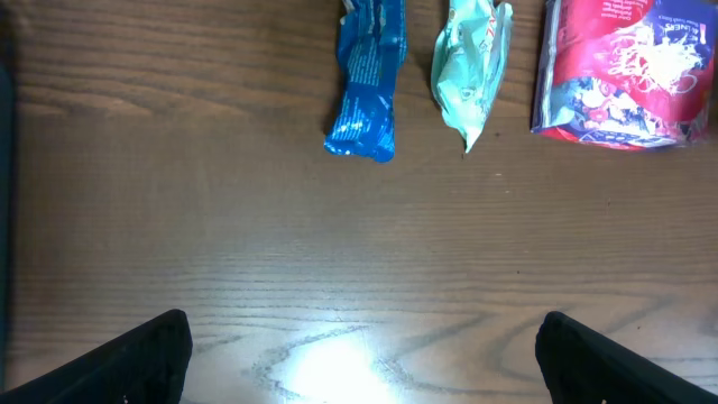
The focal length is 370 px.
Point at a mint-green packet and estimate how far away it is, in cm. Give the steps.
Position in the image: (475, 37)
Endpoints: (432, 64), (500, 81)
Apparent span = √((500 − 432)² + (81 − 64)²) = 70 px
Actual span ≈ 5.7 cm
Distance from the camera = focal length × actual span ÷ apparent span = 370 × 5.7 ÷ 70 = 30.1 cm
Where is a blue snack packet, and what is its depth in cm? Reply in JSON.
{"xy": [373, 34], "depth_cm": 27.6}
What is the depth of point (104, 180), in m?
0.277
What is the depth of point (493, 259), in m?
0.330
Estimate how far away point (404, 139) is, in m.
0.312
